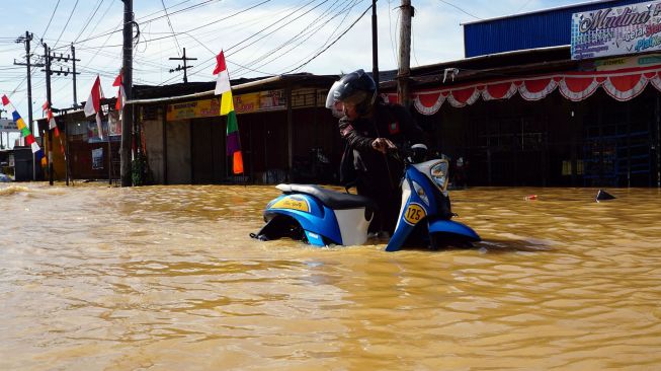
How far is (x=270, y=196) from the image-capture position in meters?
13.0

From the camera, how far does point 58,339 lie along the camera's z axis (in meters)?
2.78

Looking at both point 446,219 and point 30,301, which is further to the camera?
point 446,219

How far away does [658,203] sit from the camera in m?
8.82

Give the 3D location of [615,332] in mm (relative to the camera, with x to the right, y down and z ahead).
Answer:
(1233, 636, 2678)

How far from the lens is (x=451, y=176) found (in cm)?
1423

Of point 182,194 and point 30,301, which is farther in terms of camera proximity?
point 182,194

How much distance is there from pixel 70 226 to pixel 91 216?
4.72ft

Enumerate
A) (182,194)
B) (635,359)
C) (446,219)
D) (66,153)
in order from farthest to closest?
(66,153) > (182,194) > (446,219) > (635,359)

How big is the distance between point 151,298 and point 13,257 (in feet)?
7.61

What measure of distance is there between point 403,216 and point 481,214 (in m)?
3.69

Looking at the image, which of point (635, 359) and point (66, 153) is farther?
point (66, 153)

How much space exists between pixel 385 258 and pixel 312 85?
12105 millimetres

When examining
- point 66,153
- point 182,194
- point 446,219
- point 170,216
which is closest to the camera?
point 446,219

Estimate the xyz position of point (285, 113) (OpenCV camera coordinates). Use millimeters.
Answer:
(-1371, -2228, 19078)

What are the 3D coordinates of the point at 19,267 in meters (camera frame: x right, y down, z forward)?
(-2.37, 0.62, 4.72)

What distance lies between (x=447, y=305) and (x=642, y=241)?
9.39 feet

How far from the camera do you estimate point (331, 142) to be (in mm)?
18234

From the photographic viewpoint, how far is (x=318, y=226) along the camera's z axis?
5.07 metres

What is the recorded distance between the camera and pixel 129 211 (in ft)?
32.5

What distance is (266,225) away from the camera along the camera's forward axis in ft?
19.1

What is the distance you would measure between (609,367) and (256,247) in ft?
11.8

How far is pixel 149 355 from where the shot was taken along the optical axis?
8.26ft
